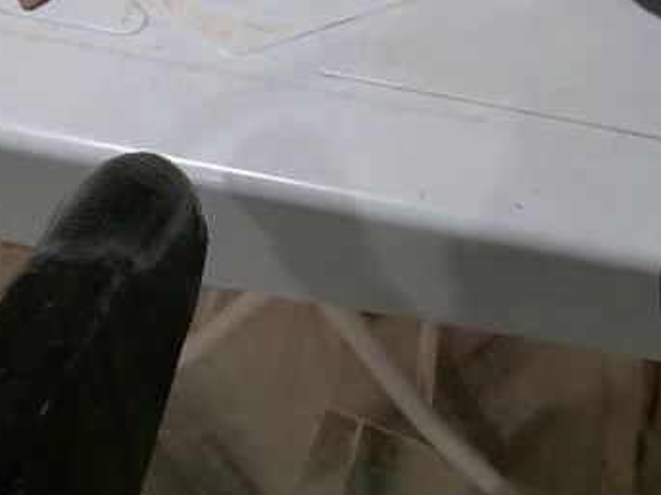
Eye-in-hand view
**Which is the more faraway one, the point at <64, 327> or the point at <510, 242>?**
the point at <510, 242>

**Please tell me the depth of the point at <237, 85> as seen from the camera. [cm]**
approx. 16.5 centimetres

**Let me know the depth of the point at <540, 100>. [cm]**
approx. 16.7 centimetres

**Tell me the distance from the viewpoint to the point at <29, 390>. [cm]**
approx. 6.3 centimetres

